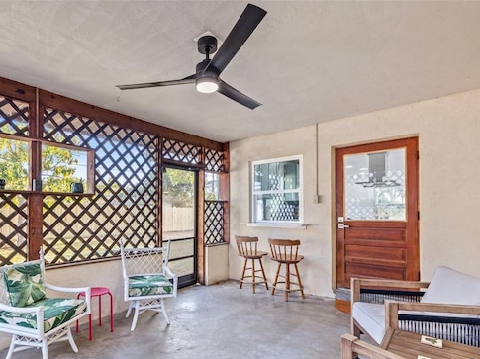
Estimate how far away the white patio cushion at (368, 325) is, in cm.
196.9
